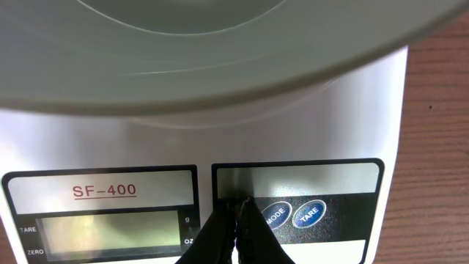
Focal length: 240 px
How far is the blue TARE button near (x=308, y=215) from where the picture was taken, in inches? 3.8 in
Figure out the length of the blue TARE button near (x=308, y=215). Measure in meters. 0.016 m
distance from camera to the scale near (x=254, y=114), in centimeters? 8.3 cm
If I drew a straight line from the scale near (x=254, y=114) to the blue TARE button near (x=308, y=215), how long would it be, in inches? 1.9 in
